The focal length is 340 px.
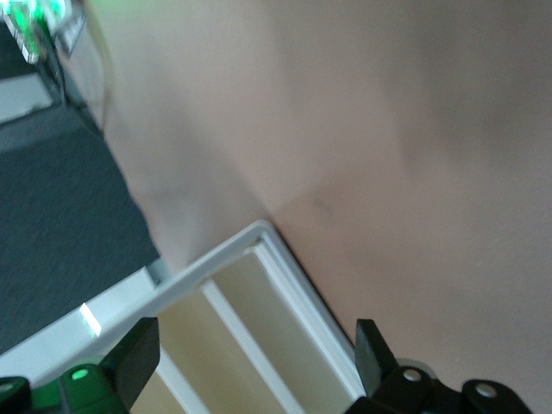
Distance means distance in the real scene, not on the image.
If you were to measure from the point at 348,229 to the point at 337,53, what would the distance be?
133mm

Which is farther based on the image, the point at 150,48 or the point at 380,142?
the point at 150,48

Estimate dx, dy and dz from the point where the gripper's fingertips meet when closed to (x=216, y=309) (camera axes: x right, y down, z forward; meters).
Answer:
(-0.045, 0.026, 0.134)

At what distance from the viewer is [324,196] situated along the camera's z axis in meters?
0.274

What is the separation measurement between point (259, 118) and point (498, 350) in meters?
0.248

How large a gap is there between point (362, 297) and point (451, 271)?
9.8 cm

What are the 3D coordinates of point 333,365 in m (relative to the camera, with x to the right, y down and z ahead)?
(0.057, 0.161, 0.347)

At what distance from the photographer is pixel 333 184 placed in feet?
0.855

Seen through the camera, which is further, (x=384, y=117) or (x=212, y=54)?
(x=212, y=54)

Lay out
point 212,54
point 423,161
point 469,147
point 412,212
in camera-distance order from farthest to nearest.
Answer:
point 212,54
point 412,212
point 423,161
point 469,147

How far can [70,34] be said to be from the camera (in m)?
0.484

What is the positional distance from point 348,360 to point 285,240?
14.0 centimetres

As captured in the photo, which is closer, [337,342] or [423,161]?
[423,161]

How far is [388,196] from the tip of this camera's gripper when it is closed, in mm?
129

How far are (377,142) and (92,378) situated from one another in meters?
0.191

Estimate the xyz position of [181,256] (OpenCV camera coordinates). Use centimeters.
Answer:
(-17.9, 8.4, 61.4)

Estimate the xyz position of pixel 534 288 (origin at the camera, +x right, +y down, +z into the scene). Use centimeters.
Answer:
(14.5, 4.4, 18.8)

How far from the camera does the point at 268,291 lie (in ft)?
1.155

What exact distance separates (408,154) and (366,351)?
12.4cm

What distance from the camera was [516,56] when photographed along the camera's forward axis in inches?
5.73

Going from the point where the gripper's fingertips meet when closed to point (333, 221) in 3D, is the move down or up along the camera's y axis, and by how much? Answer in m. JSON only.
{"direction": "up", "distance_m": 0.053}

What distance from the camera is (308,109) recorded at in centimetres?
24.3

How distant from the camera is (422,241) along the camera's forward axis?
0.227 m

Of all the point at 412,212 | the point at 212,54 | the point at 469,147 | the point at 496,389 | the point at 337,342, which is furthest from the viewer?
the point at 337,342

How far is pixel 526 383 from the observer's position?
221 mm

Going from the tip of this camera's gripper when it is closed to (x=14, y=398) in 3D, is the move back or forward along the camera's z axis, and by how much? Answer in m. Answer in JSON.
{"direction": "back", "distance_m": 0.071}

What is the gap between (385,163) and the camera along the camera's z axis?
0.218 meters
